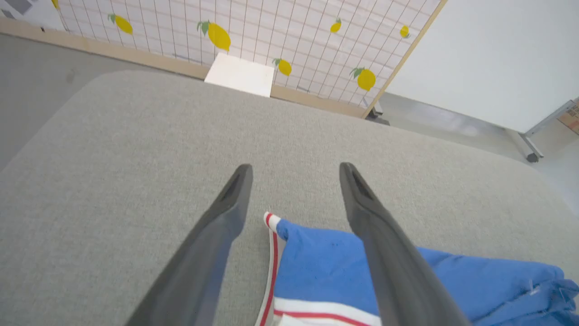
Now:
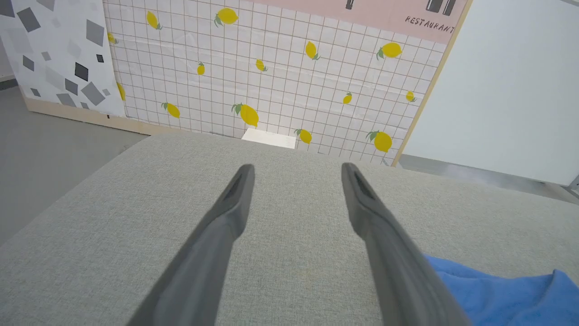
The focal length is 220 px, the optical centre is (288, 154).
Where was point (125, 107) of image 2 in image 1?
[61, 19]
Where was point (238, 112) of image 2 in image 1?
[205, 32]
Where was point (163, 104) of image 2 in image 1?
[109, 16]
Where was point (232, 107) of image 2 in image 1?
[198, 24]
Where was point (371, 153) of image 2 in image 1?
[353, 91]
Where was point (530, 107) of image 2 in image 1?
[518, 54]
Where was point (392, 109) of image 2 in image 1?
[383, 44]
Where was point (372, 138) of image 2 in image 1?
[355, 75]
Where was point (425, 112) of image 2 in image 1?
[415, 48]
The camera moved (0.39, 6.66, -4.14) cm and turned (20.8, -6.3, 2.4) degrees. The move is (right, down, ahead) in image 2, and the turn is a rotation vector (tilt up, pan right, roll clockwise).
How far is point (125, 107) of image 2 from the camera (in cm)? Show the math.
Same point in image 1: (61, 19)
Lens distortion: too large to triangulate
Estimated depth ≈ 100.3 cm
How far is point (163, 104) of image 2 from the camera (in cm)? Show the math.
Same point in image 1: (109, 16)
Lens distortion: too large to triangulate
Estimated depth ≈ 97.4 cm
